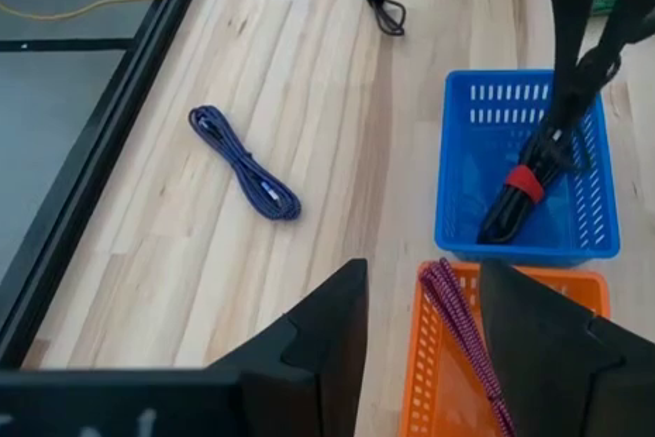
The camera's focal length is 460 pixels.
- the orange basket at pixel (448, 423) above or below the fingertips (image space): below
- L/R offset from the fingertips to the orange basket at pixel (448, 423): right 1.2 inches
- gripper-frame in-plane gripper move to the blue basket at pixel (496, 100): right 3.2 inches / up 0.2 inches
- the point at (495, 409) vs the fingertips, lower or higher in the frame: lower
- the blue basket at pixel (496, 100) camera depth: 14.9 inches
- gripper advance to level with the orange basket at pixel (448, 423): 5.2 inches
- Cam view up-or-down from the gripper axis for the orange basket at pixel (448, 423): down
